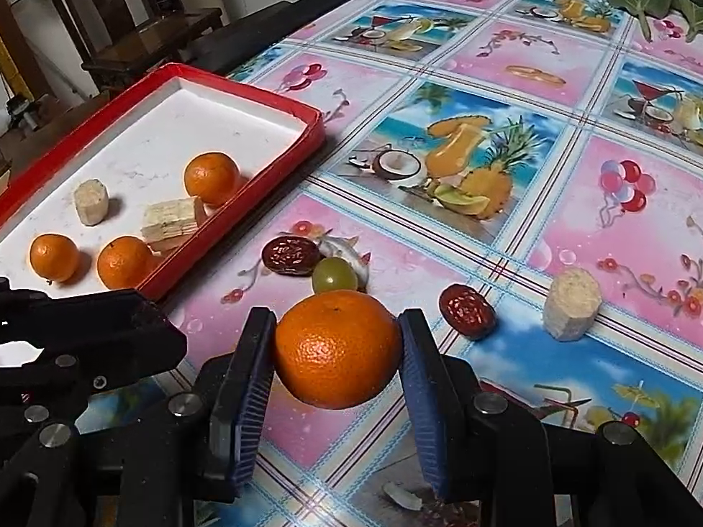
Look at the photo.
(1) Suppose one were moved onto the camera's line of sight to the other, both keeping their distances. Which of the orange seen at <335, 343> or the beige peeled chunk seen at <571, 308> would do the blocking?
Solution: The orange
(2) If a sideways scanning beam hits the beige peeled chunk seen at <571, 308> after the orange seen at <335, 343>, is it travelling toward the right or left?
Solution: Right
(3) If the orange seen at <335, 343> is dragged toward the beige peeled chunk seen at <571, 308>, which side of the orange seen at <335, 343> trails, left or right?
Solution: Left
